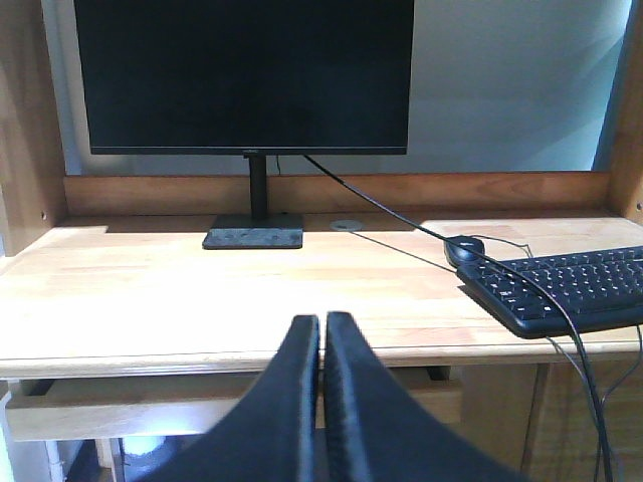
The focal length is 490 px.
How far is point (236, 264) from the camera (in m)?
0.786
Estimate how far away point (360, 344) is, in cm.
9.8
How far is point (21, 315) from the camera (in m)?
0.625
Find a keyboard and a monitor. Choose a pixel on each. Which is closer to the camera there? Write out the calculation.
Keyboard: pixel (563, 286), depth: about 67.1 cm
Monitor: pixel (246, 75), depth: about 83.0 cm
Comparison: 67.1 < 83.0
Closer to the camera: keyboard
